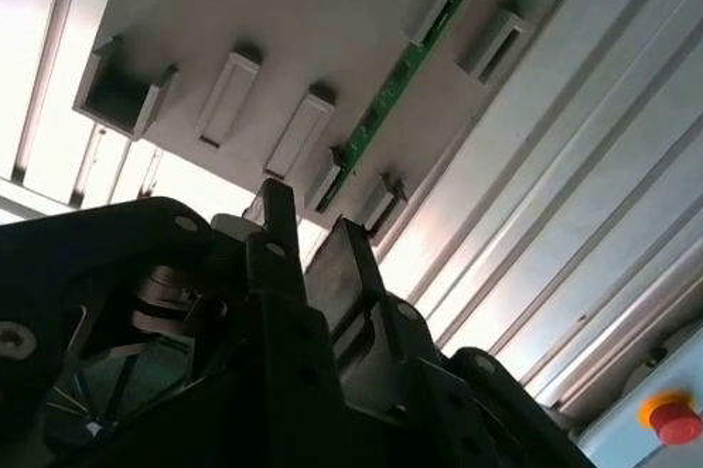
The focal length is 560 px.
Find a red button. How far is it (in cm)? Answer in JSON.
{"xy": [676, 423], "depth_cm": 37.0}
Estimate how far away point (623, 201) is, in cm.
35.1
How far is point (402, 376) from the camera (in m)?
0.10
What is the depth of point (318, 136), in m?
0.32
